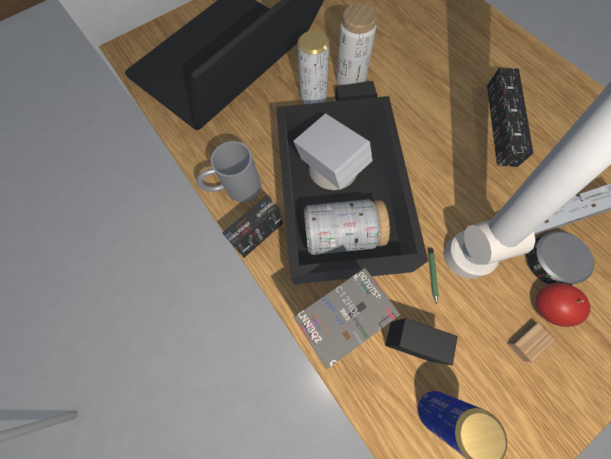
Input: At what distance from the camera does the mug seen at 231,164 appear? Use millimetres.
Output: About 557 millimetres
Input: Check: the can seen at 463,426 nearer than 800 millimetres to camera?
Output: Yes
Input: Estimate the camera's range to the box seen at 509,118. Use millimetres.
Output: About 561 millimetres
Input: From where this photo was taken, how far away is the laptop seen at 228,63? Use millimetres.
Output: About 474 millimetres
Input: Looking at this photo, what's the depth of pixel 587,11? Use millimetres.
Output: About 1766 millimetres
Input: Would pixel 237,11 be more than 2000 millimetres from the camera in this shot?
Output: No
